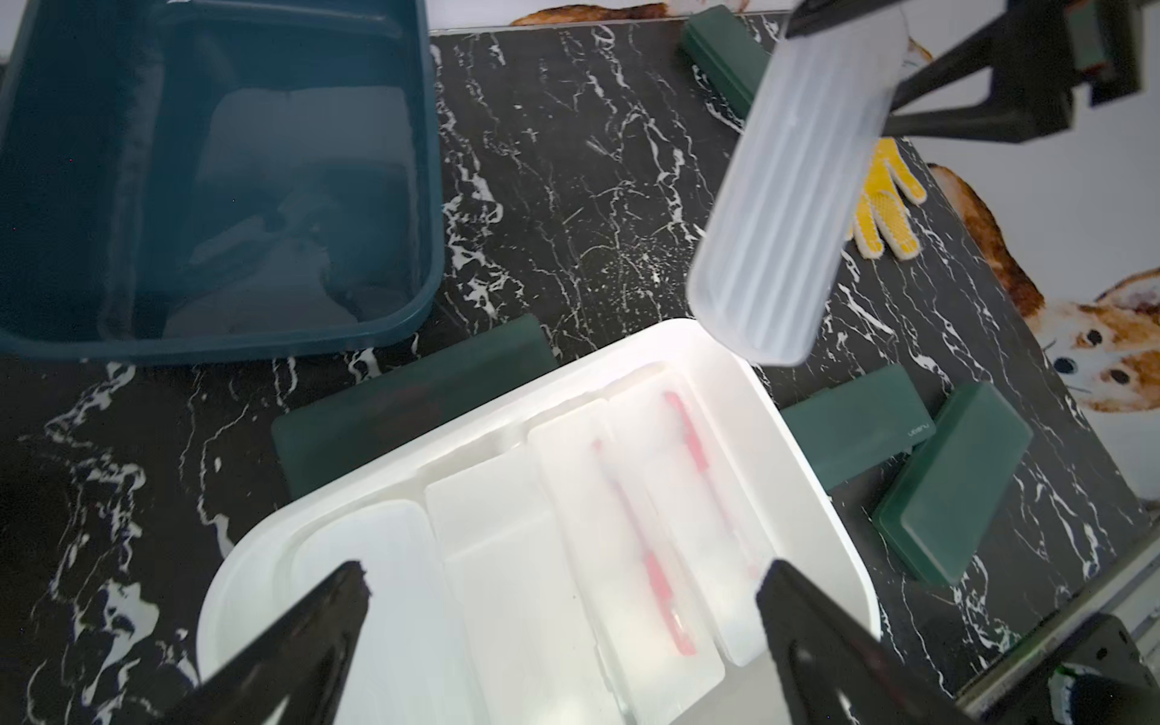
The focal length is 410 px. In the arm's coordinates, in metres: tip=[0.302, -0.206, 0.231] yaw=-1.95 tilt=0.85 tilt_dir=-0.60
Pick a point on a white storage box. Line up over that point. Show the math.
White storage box: at (264, 553)
Where the gripper would land: (499, 536)
Offset right in the picture: about -0.122 m
Offset up in the picture: about -0.004 m
Picture right, in the arm's axes = (cos(yaw), sin(yaw)) = (cos(-1.95), sin(-1.95)) = (-0.370, -0.929)
Picture up, in the arm's axes = (-sin(yaw), cos(yaw)) = (0.929, -0.370)
Move = offset right * picture right + offset up * picture up = -0.122 * (-0.370, -0.929) + (-0.004) * (0.929, -0.370) = (0.041, 0.115) m
New position = tip + move = (0.302, -0.206) + (0.041, 0.115) = (0.343, -0.091) m
Length of the move = sqrt(0.041^2 + 0.115^2) = 0.122 m
Already lined up (within 0.02 m)? 0.122 >= 0.02, so no
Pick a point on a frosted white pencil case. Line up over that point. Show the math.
Frosted white pencil case: at (791, 188)
Where the gripper would land: (499, 536)
Offset right in the picture: about 0.114 m
Offset up in the picture: about 0.147 m
Picture right, in the arm's axes = (cos(yaw), sin(yaw)) = (cos(-1.95), sin(-1.95)) = (-0.370, -0.929)
Picture up, in the arm's axes = (-sin(yaw), cos(yaw)) = (0.929, -0.370)
Move = offset right * picture right + offset up * picture up = 0.114 * (-0.370, -0.929) + 0.147 * (0.929, -0.370) = (0.094, -0.160) m
New position = tip + move = (0.302, -0.206) + (0.094, -0.160) = (0.396, -0.366) m
Length of the move = sqrt(0.094^2 + (-0.160)^2) = 0.186 m
Already lined up (within 0.02 m)? 0.186 >= 0.02, so no
